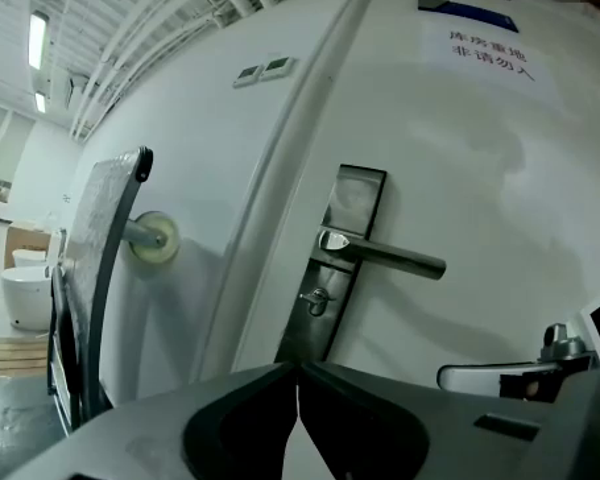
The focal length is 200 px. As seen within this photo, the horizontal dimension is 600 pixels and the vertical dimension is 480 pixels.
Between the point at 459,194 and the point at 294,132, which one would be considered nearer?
the point at 459,194

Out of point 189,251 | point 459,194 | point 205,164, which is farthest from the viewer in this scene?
point 205,164

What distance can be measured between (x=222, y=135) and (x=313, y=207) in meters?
0.37

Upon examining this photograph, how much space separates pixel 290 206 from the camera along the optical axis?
31.4 cm

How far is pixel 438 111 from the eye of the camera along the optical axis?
0.852 feet

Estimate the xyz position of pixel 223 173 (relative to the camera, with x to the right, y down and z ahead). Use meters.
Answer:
(-0.174, -0.157, 0.438)

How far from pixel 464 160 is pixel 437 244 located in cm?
13.4

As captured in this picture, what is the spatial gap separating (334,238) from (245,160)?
0.31 metres

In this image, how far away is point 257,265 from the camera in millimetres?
319

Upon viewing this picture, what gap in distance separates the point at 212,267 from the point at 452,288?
0.41 metres

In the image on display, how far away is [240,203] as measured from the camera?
0.39 m

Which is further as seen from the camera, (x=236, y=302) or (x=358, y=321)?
(x=236, y=302)

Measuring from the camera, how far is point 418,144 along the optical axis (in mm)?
262

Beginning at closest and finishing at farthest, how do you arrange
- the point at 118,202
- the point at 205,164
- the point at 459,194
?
the point at 459,194
the point at 118,202
the point at 205,164

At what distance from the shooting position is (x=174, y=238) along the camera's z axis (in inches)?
17.33

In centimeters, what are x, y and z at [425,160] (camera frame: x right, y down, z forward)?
(17.7, -11.6, 25.4)

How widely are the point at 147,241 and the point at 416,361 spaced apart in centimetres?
53.7

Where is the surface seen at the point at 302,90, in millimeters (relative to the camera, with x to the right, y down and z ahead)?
(8, -321, 382)

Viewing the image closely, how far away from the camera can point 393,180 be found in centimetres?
26.5

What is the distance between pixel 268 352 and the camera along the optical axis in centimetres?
26.7

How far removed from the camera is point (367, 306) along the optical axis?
240mm

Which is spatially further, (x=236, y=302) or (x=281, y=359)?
(x=236, y=302)

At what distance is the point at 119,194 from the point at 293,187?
320 millimetres
